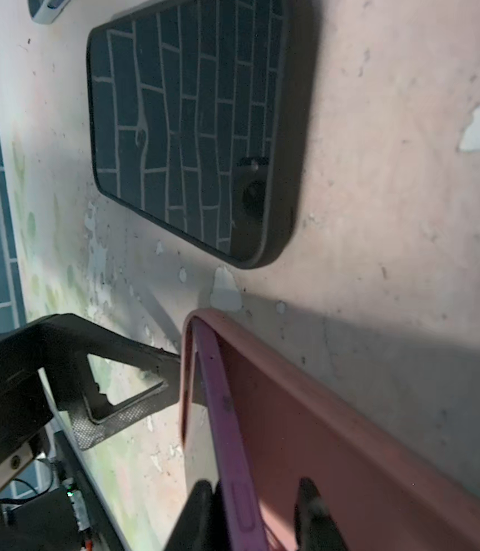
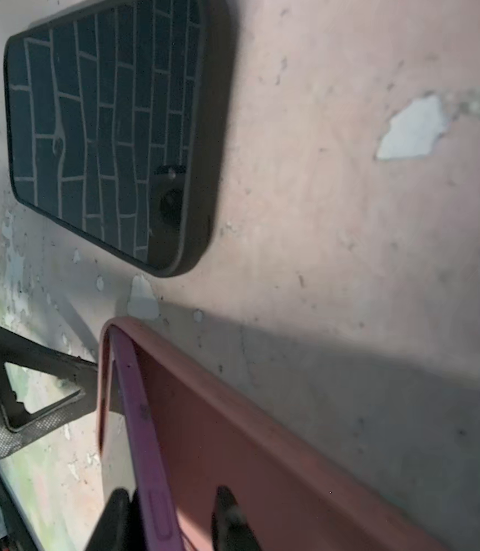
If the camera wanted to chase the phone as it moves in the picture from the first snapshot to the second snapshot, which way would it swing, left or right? left
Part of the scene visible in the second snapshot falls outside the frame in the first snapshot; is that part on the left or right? right
